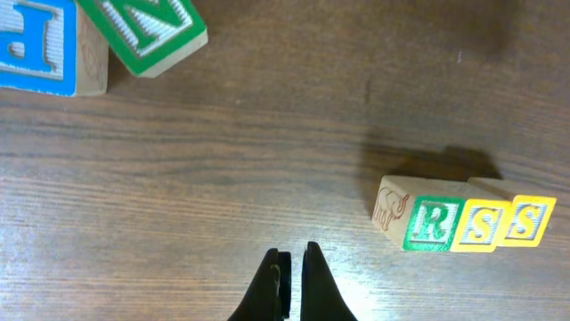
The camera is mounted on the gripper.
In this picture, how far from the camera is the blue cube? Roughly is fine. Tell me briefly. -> It's roughly 9 centimetres from the lens.
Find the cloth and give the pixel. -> I can't spot any cloth.
